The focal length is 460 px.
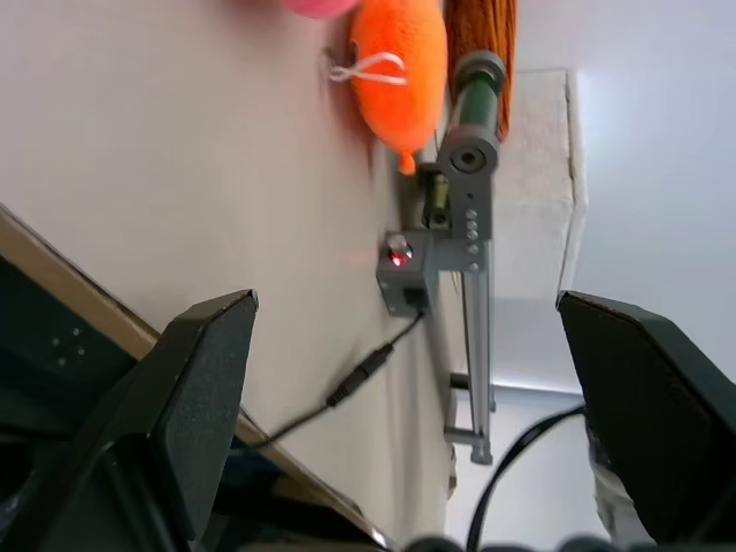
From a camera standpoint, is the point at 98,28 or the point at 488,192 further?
the point at 488,192

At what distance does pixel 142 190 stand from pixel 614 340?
0.355 feet

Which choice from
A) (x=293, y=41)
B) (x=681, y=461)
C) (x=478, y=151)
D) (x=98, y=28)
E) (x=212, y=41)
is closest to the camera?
(x=681, y=461)

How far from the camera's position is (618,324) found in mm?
82

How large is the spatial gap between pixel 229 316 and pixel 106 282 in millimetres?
37

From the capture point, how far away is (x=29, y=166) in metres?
0.09

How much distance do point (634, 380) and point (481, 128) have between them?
22.9 centimetres

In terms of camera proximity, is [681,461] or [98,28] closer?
[681,461]

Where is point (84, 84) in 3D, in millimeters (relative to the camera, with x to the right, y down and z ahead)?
(-60, -41, 94)

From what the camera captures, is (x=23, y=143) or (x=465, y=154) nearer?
(x=23, y=143)

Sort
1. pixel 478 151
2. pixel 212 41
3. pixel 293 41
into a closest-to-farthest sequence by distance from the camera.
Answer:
pixel 212 41, pixel 293 41, pixel 478 151

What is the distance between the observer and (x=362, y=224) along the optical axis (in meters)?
0.27

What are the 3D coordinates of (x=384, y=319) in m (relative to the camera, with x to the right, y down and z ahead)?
(0.012, 0.030, 0.327)

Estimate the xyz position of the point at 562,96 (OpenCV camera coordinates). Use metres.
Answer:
(0.297, -0.278, 0.688)

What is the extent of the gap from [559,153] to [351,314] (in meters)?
0.50

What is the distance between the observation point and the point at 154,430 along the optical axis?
2.29 inches

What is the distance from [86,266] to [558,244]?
66.2 cm

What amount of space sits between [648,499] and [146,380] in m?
0.08

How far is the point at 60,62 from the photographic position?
3.53 inches

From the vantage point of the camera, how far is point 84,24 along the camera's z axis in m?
0.09

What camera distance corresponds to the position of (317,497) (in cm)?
22.8

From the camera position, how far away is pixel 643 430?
0.07 meters

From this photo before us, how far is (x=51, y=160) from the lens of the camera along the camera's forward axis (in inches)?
3.49
